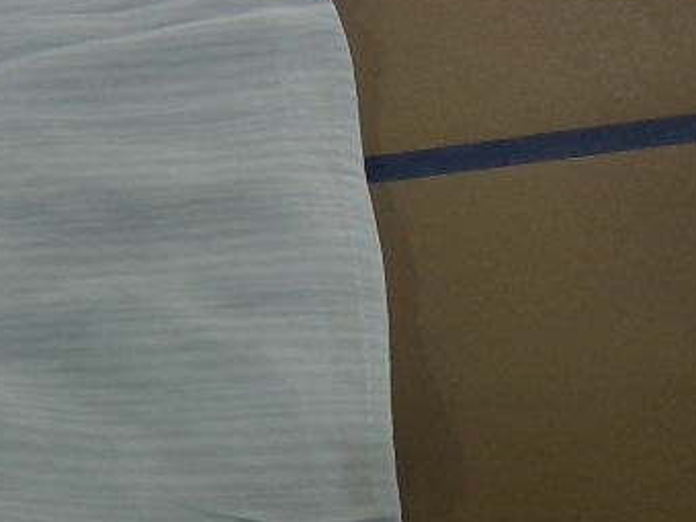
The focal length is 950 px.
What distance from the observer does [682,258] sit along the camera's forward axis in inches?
12.04

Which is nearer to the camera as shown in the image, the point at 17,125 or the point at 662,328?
the point at 662,328

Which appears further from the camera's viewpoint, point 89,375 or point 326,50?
point 326,50

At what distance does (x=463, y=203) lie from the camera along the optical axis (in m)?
0.320

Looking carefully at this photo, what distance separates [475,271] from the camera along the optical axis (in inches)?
12.28

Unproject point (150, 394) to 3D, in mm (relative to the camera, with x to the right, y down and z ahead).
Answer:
(-66, 44, 308)

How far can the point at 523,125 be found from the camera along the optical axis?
12.87 inches

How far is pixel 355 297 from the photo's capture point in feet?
1.023

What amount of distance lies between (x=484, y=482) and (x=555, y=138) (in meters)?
0.117

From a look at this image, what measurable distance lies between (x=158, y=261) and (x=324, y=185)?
0.063m

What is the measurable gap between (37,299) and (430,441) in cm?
14.4

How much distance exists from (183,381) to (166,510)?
42mm

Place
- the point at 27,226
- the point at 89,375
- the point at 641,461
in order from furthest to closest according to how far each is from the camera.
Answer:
1. the point at 27,226
2. the point at 89,375
3. the point at 641,461

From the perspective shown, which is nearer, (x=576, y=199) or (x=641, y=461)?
(x=641, y=461)

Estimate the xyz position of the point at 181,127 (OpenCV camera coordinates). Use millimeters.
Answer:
(-60, -48, 342)

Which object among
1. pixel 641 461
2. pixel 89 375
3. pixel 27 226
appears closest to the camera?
pixel 641 461

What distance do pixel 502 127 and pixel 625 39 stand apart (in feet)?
0.167

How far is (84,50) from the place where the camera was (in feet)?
1.174

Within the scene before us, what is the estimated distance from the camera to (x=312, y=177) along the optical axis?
328 millimetres

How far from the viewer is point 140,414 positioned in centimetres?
30.6

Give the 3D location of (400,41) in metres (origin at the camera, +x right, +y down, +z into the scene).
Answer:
(0.018, -0.077, 0.343)

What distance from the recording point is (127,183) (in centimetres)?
33.6

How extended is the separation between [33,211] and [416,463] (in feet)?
0.532
